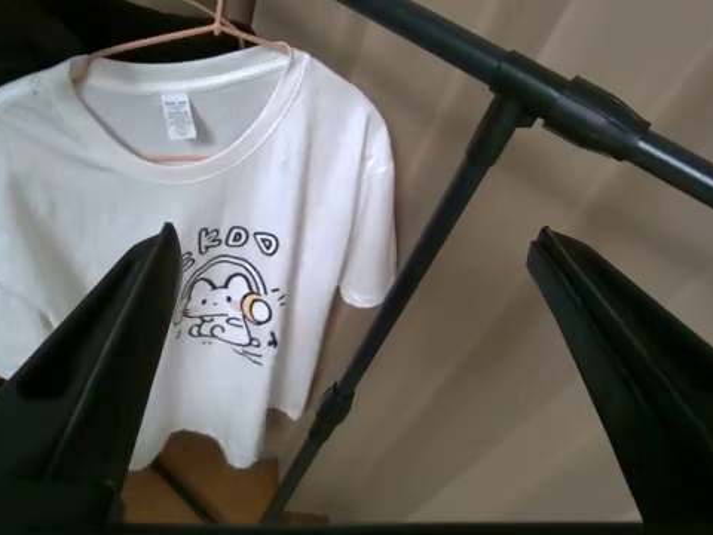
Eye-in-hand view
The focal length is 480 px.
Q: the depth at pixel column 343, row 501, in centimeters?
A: That's 116.8 centimeters.
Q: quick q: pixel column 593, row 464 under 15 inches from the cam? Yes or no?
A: No.
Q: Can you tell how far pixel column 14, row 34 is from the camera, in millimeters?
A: Around 452 millimeters.
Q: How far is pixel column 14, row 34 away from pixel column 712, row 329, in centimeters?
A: Approximately 75.6 centimeters.
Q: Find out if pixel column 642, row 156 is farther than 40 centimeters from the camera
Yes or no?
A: No.
